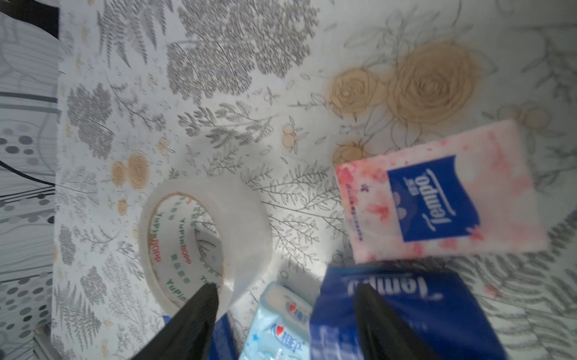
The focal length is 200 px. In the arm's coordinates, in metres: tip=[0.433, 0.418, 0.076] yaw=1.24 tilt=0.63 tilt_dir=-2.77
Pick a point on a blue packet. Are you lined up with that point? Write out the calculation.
Blue packet: pixel (431, 299)
Going straight down, the gripper lands at: (319, 255)
Gap right in the image ≈ 0.059 m
Gap up in the image ≈ 0.003 m
Image right, in the arm's axes = (cos(yaw), sin(yaw)) = (cos(1.24), sin(1.24)) = (0.325, 0.946)
Image up, in the arm's axes = (-sin(yaw), cos(yaw)) = (-0.946, 0.325)
Move = gap right · image right + gap up · image up = 0.059 · (0.325, 0.946) + 0.003 · (-0.946, 0.325) = (0.016, 0.057) m
Target = tip + move = (0.433, 0.418) + (0.016, 0.057) = (0.449, 0.475) m
Length of the move = √(0.016² + 0.057²) = 0.059 m
Lined up (within 0.02 m)? 0.059 ≥ 0.02, so no
